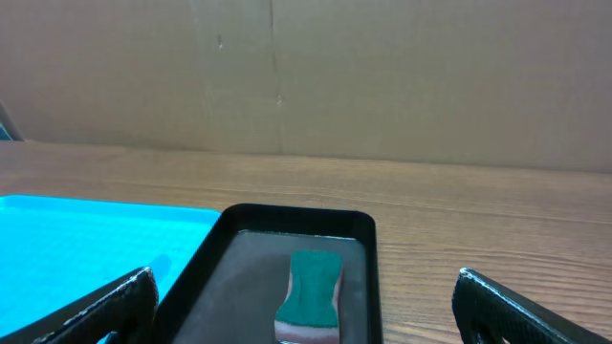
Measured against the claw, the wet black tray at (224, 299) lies left.
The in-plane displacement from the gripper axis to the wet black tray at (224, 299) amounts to 81 mm left and 176 mm down.
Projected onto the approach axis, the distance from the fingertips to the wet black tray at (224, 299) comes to 157 mm.
